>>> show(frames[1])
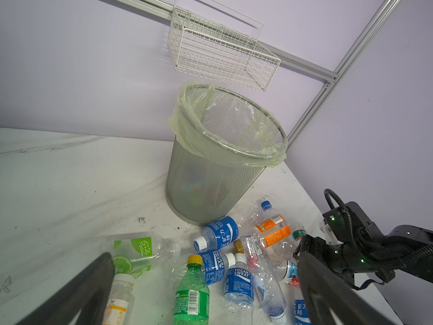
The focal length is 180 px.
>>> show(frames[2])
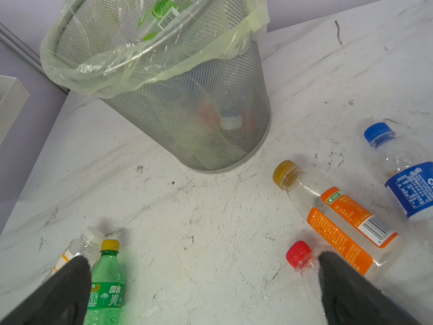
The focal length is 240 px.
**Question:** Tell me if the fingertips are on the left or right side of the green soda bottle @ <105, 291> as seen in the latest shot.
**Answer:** right

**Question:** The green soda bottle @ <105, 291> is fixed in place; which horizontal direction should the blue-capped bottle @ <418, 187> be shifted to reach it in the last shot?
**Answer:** left

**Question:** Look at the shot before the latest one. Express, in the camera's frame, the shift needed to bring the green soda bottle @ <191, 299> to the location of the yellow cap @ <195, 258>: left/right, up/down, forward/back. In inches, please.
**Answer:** right 0.1 inches, up 1.2 inches and forward 2.4 inches

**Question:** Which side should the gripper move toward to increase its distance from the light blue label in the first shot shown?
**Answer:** left

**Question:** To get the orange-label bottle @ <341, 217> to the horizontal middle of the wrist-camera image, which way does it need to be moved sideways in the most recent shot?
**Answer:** left

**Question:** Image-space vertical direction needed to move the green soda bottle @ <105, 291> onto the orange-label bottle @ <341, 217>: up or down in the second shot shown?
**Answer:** up

